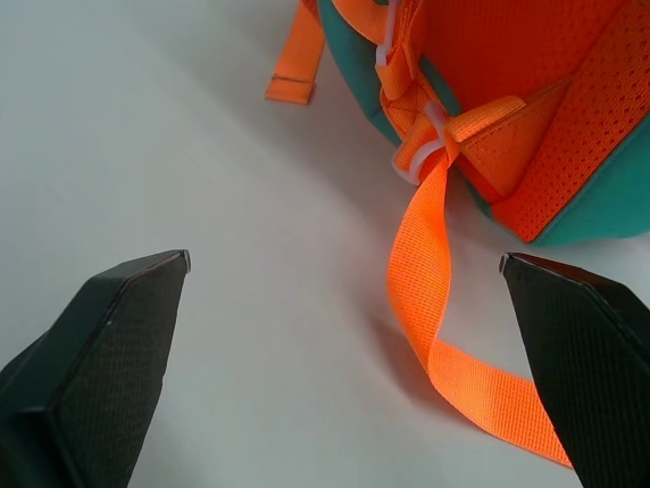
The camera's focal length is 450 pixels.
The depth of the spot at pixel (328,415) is 15.6cm.
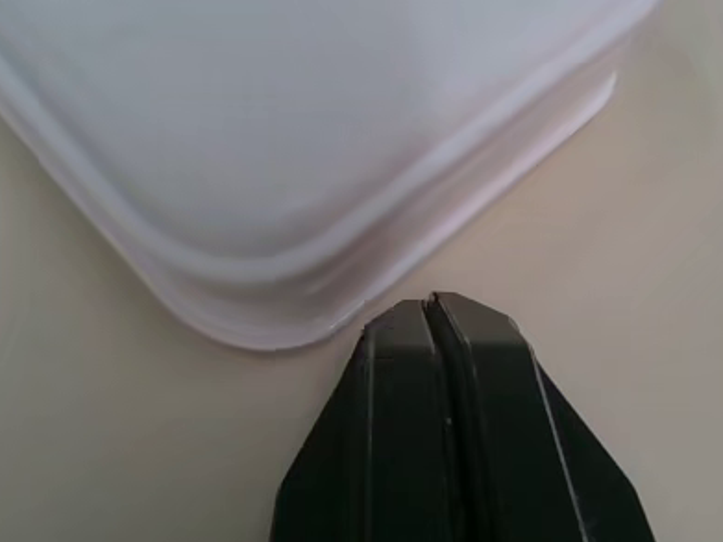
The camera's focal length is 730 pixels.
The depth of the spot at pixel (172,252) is 8.5cm.
